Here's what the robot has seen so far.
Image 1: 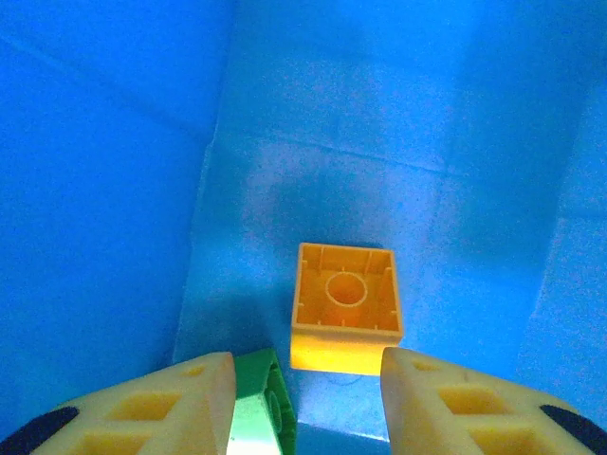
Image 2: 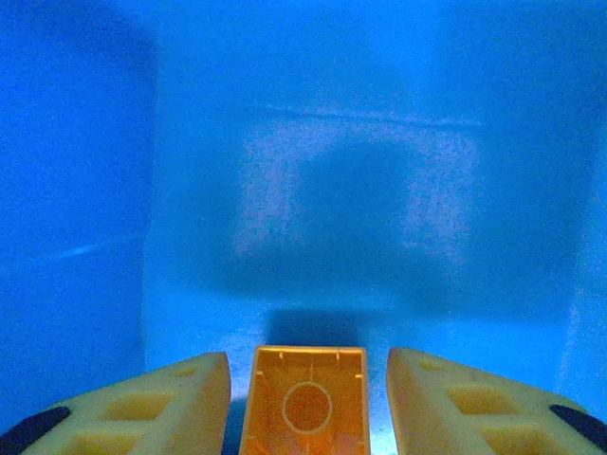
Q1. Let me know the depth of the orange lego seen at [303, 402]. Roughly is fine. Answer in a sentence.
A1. In this image, the depth of the orange lego seen at [303, 402] is roughly 4 inches.

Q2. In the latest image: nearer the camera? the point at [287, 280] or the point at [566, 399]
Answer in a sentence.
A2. From the camera's viewpoint, the closer of the point at [287, 280] and the point at [566, 399] is the point at [566, 399].

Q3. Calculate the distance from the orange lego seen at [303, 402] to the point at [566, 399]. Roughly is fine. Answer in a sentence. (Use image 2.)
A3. The 3D distance between the orange lego seen at [303, 402] and the point at [566, 399] comes to 2 inches.

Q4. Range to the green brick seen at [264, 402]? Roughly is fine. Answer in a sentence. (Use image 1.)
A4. Looking through the camera, the green brick seen at [264, 402] is about 4 inches away.

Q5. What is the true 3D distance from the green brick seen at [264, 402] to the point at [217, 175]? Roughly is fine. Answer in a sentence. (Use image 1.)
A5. The segment joining the green brick seen at [264, 402] and the point at [217, 175] has a length of 3 inches.

